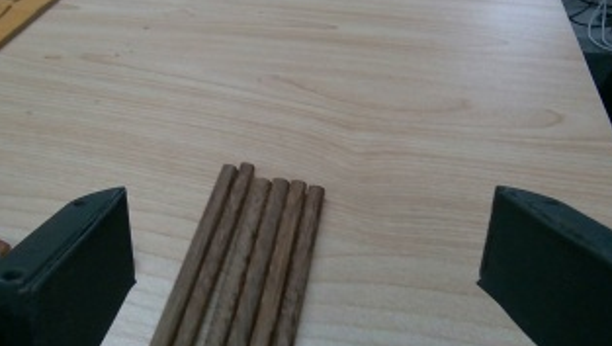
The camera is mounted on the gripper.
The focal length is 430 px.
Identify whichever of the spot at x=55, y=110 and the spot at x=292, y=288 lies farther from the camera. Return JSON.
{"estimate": "spot at x=55, y=110"}
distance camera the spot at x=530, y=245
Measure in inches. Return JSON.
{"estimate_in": 3.2}
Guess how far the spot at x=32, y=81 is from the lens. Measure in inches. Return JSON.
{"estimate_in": 8.8}
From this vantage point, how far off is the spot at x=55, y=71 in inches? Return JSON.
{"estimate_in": 9.0}
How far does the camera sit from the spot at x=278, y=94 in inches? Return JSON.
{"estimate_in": 8.6}
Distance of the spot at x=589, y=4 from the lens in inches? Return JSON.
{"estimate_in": 58.1}
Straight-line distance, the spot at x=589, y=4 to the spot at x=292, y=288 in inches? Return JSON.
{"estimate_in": 68.1}
